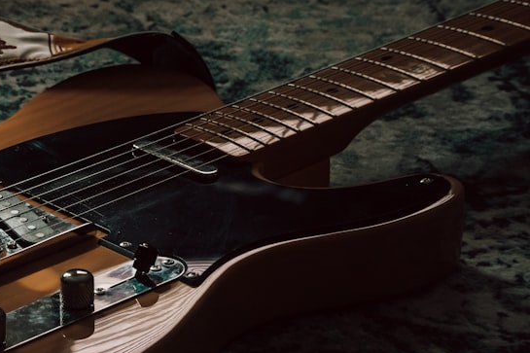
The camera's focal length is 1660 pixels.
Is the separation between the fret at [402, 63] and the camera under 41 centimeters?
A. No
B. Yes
A. No
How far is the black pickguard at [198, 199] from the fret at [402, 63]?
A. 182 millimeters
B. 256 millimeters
A. 182 millimeters
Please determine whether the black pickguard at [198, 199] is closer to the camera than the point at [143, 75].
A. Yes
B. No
A. Yes
